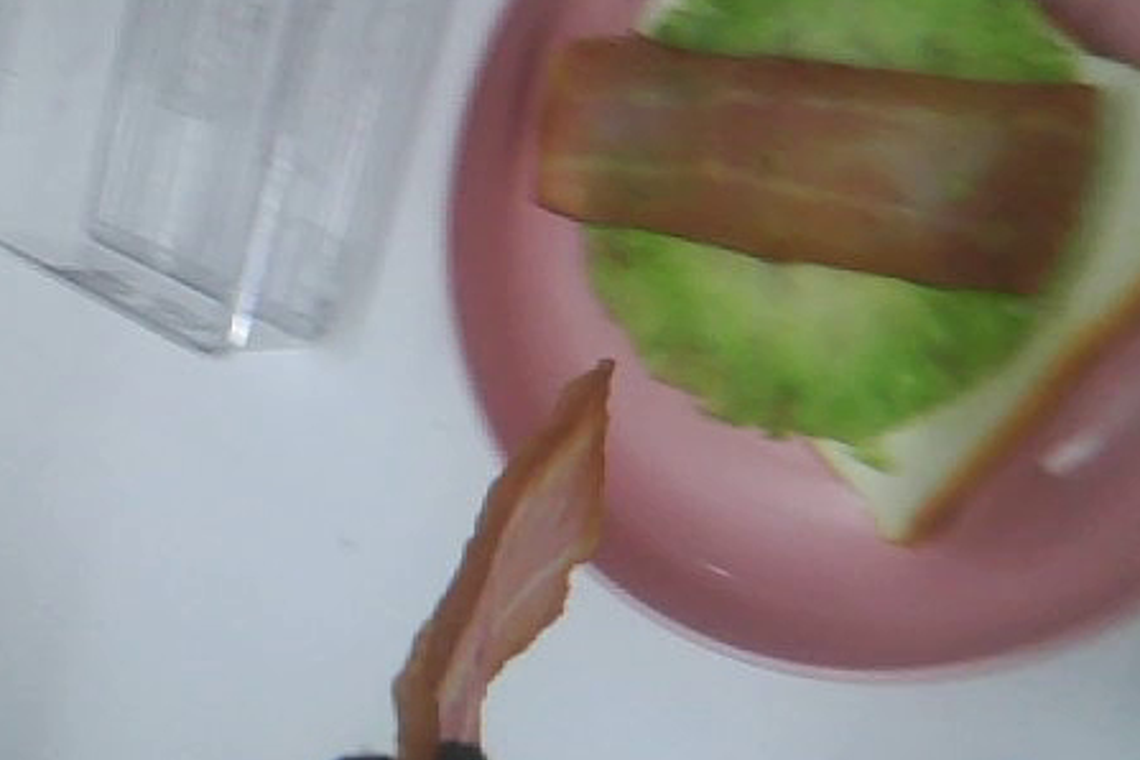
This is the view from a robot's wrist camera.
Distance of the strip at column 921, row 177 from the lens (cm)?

Approximately 27.2 centimetres.

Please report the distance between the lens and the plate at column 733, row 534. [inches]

Maybe 12.8 inches.

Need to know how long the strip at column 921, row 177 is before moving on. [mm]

close to 121 millimetres

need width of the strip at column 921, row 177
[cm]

About 4.3 centimetres across.

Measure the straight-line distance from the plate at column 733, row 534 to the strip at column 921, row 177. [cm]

The distance is about 9.6 centimetres.

